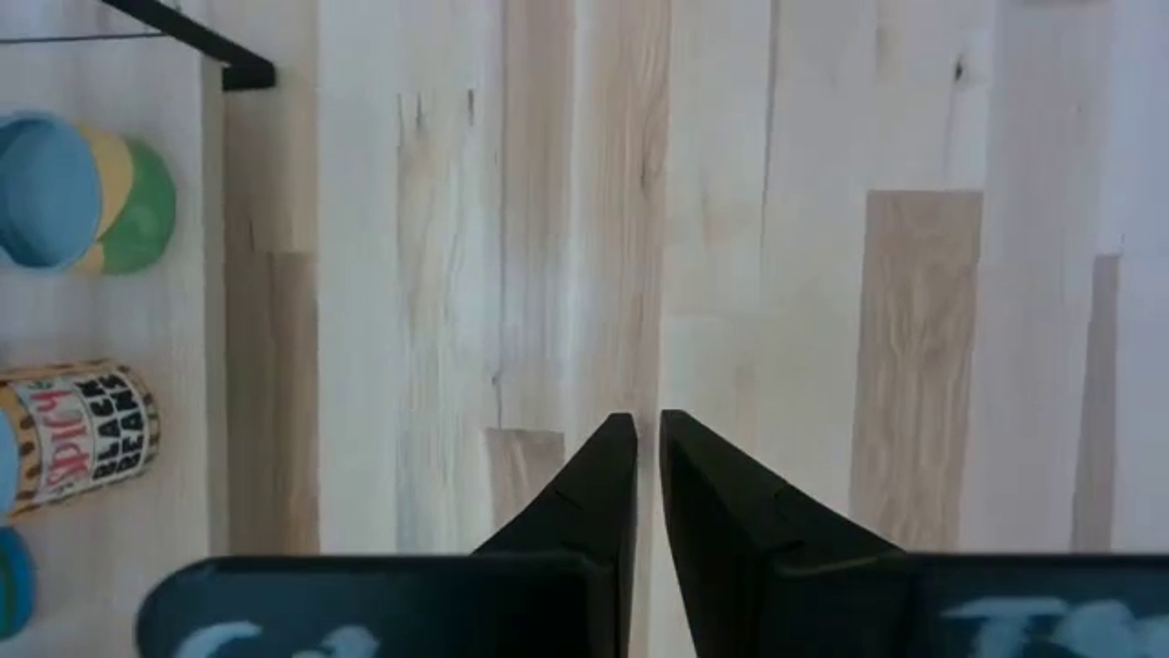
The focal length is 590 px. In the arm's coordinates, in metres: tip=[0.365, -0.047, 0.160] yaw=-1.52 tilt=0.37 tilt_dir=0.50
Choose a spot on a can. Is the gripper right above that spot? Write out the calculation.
Can: at (79, 410)
Where the gripper would land: (674, 369)
Offset right in the image ≈ -0.240 m
Offset up in the image ≈ -0.014 m
Image right, in the arm's axes = (cos(yaw), sin(yaw)) = (cos(-1.52), sin(-1.52)) = (0.051, -0.999)
Image up, in the arm's axes = (-sin(yaw), cos(yaw)) = (0.999, 0.051)
Move = offset right × image right + offset up × image up = -0.240 × (0.051, -0.999) + (-0.014) × (0.999, 0.051) = (-0.026, 0.239) m
New position = tip + move = (0.365, -0.047) + (-0.026, 0.239) = (0.339, 0.192) m
Distance to move = √((-0.026)² + 0.239²) = 0.240 m
Lined up (within 0.02 m)? 0.240 ≥ 0.02, so no
